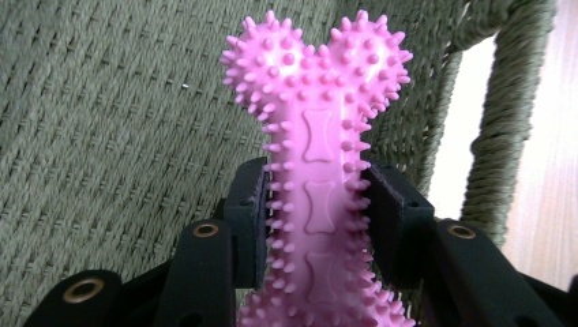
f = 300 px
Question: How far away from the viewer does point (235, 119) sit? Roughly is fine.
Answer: approximately 8 in

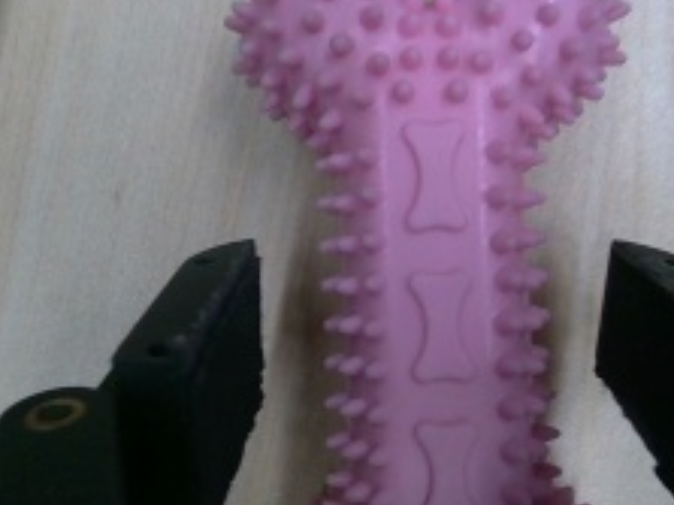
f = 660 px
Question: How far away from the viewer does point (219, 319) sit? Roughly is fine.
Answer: approximately 3 in

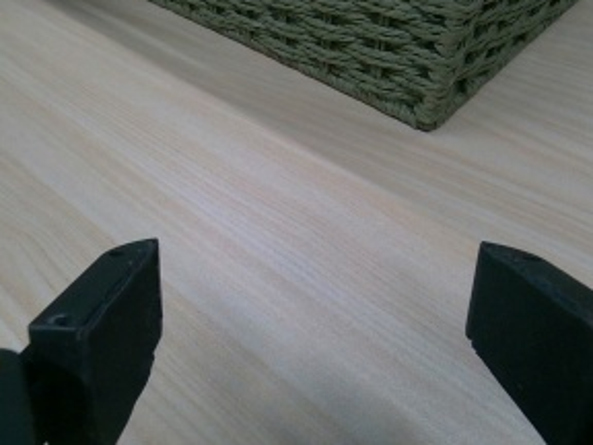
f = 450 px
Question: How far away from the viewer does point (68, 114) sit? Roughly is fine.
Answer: approximately 9 in

